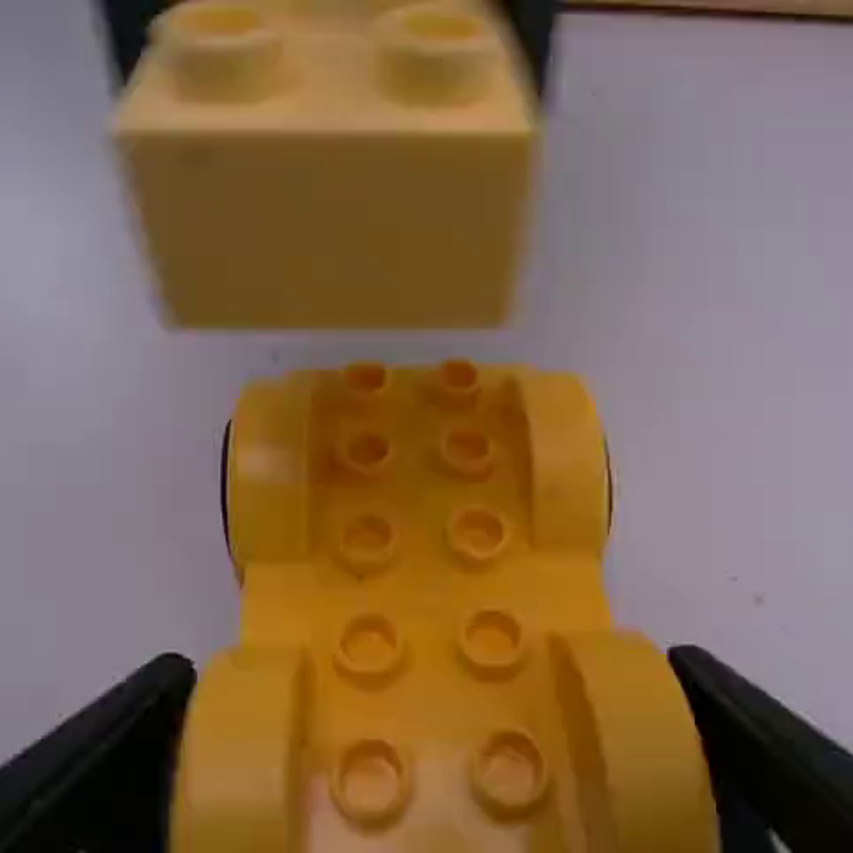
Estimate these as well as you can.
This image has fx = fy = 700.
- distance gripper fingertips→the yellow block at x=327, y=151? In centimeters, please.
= 7.0
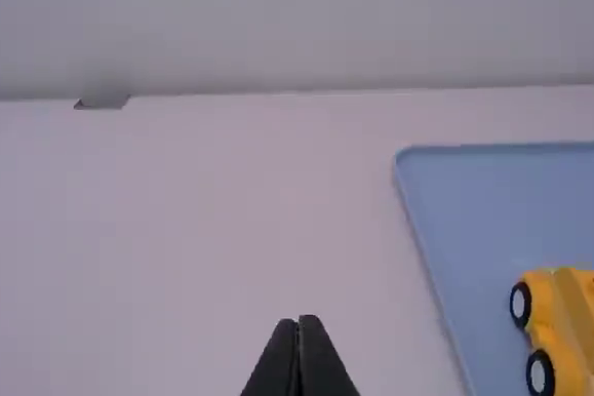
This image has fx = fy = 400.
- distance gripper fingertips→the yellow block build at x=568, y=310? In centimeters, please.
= 19.5
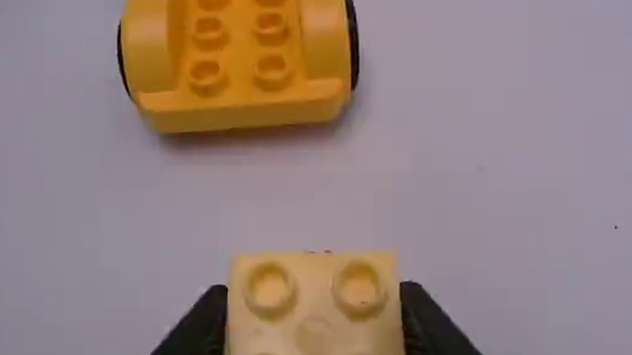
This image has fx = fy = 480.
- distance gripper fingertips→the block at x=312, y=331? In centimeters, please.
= 1.3
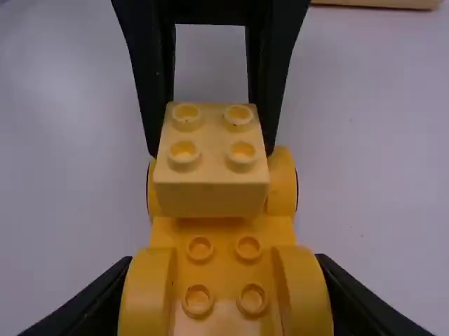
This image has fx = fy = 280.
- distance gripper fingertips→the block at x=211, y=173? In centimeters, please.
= 3.6
